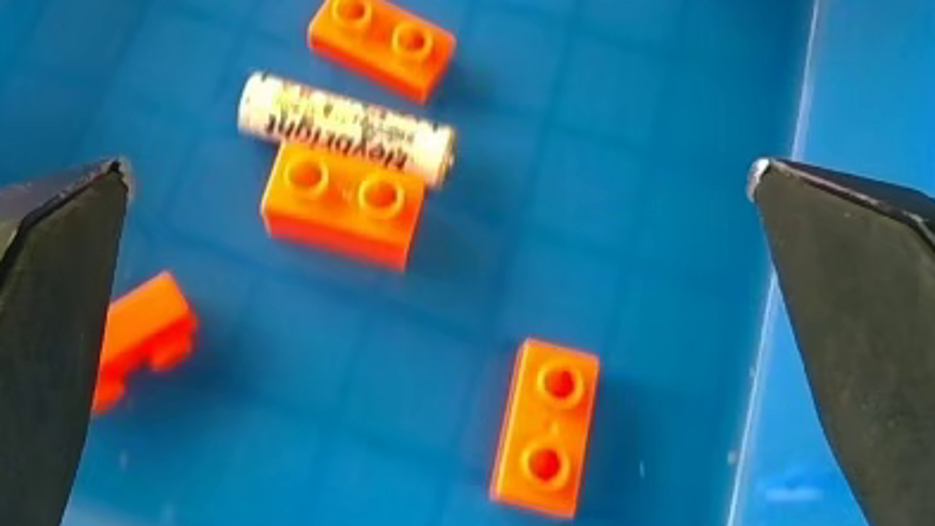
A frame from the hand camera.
Input: How much length does the orange brick at (548, 415) have? In m, please. Answer in JSON.
Output: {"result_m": 0.029}
Input: What width must the gripper clear to close on the orange brick at (548, 415)? In m, please. Answer in JSON.
Output: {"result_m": 0.015}
Input: What depth does the camera see the orange brick at (548, 415) at? In m, please. Answer in JSON.
Output: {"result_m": 0.174}
